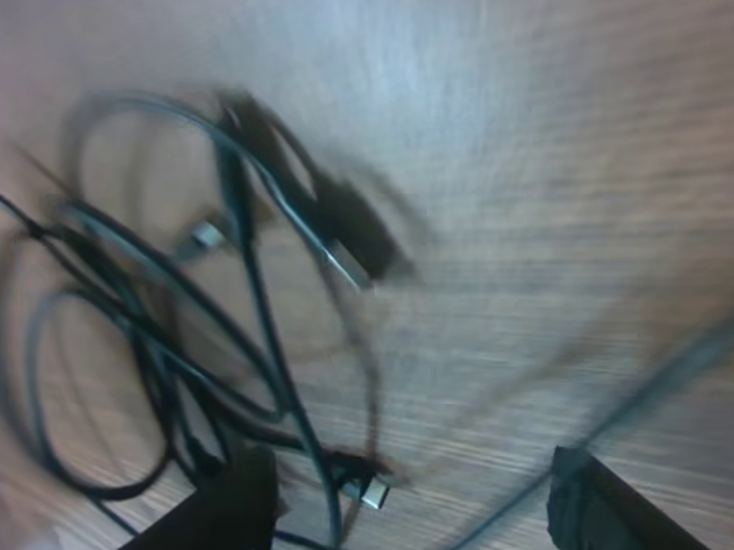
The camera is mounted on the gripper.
- point column 229, row 427 depth (from camera): 0.225 m
- point column 207, row 470 range from camera: 0.249 m
- point column 514, row 536–point column 155, row 458 distance: 0.205 m
- point column 306, row 486 depth (from camera): 0.204 m
- point column 306, row 486 → point column 207, row 470 length: 0.067 m
